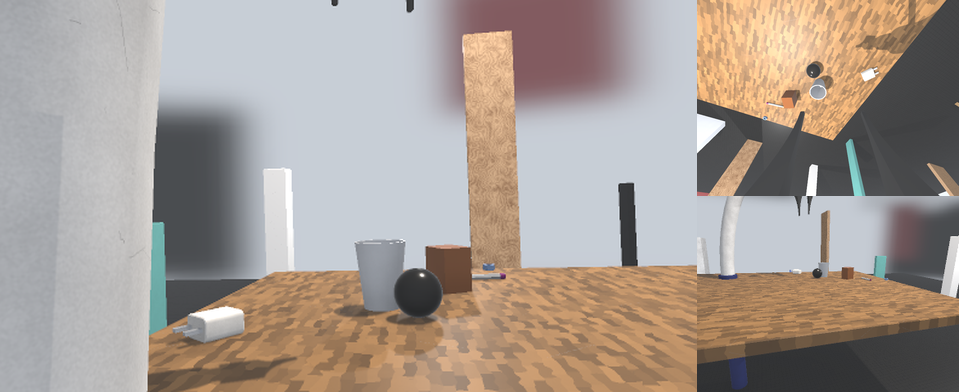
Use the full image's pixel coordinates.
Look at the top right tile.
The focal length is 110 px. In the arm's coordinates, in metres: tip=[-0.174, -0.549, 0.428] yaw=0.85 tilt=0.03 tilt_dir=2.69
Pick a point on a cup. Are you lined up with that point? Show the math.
Cup: pixel (818, 89)
Going straight down, the gripper lands at: (829, 57)
Offset right in the picture ≈ -0.045 m
Offset up in the picture ≈ -0.134 m
Picture right, in the arm's axes = (cos(yaw), sin(yaw)) = (cos(0.85), sin(0.85)) = (0.660, 0.751)
Picture up, in the arm's axes = (-sin(yaw), cos(yaw)) = (-0.751, 0.660)
Move = offset right * picture right + offset up * picture up = -0.045 * (0.660, 0.751) + (-0.134) * (-0.751, 0.660) = (0.071, -0.122) m
New position = tip + move = (-0.174, -0.549) + (0.071, -0.122) = (-0.103, -0.671) m
Distance to move = sqrt(0.071^2 + (-0.122)^2) = 0.141 m
Lined up (within 0.02 m)? 0.141 >= 0.02, so no
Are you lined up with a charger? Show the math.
Charger: pixel (869, 74)
Going straight down, the gripper lands at: (829, 57)
Offset right in the picture ≈ 0.164 m
Offset up in the picture ≈ -0.058 m
Picture right, in the arm's axes = (cos(yaw), sin(yaw)) = (cos(0.85), sin(0.85)) = (0.660, 0.751)
Picture up, in the arm's axes = (-sin(yaw), cos(yaw)) = (-0.751, 0.660)
Move = offset right * picture right + offset up * picture up = 0.164 * (0.660, 0.751) + (-0.058) * (-0.751, 0.660) = (0.152, 0.085) m
New position = tip + move = (-0.174, -0.549) + (0.152, 0.085) = (-0.022, -0.464) m
Distance to move = sqrt(0.152^2 + 0.085^2) = 0.174 m
Lined up (within 0.02 m)? 0.174 >= 0.02, so no
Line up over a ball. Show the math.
Ball: pixel (813, 70)
Going straight down, the gripper lands at: (829, 57)
Offset right in the picture ≈ -0.058 m
Offset up in the picture ≈ -0.037 m
Picture right, in the arm's axes = (cos(yaw), sin(yaw)) = (cos(0.85), sin(0.85)) = (0.660, 0.751)
Picture up, in the arm's axes = (-sin(yaw), cos(yaw)) = (-0.751, 0.660)
Move = offset right * picture right + offset up * picture up = -0.058 * (0.660, 0.751) + (-0.037) * (-0.751, 0.660) = (-0.010, -0.068) m
New position = tip + move = (-0.174, -0.549) + (-0.010, -0.068) = (-0.184, -0.617) m
Distance to move = sqrt((-0.010)^2 + (-0.068)^2) = 0.069 m
Lined up already (within 0.02 m)? 0.069 >= 0.02, so no
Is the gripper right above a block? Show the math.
Block: pixel (789, 99)
Going straight down, the gripper lands at: (829, 57)
Offset right in the picture ≈ -0.164 m
Offset up in the picture ≈ -0.157 m
Picture right, in the arm's axes = (cos(yaw), sin(yaw)) = (cos(0.85), sin(0.85)) = (0.660, 0.751)
Picture up, in the arm's axes = (-sin(yaw), cos(yaw)) = (-0.751, 0.660)
Move = offset right * picture right + offset up * picture up = -0.164 * (0.660, 0.751) + (-0.157) * (-0.751, 0.660) = (0.010, -0.227) m
New position = tip + move = (-0.174, -0.549) + (0.010, -0.227) = (-0.164, -0.776) m
Distance to move = sqrt(0.010^2 + (-0.227)^2) = 0.227 m
Lined up (within 0.02 m)? 0.227 >= 0.02, so no
